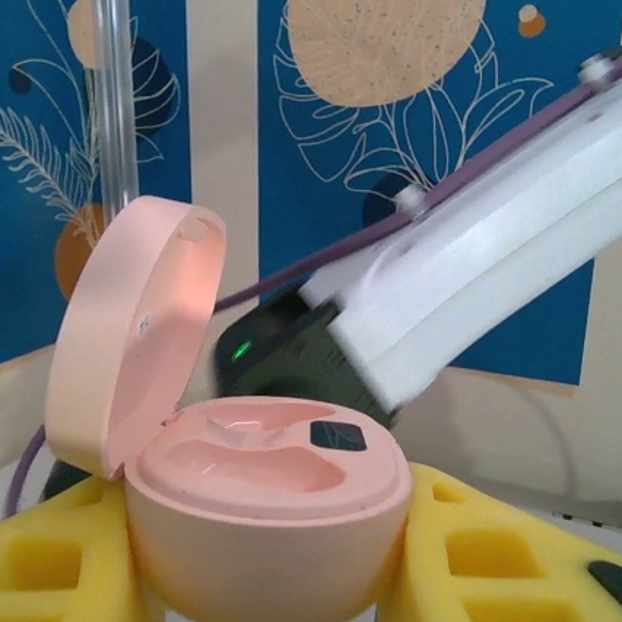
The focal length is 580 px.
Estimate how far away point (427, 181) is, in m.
0.693
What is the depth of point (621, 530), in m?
0.624
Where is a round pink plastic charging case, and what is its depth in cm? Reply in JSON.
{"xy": [266, 533], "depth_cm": 6.1}
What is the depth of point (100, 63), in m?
0.843
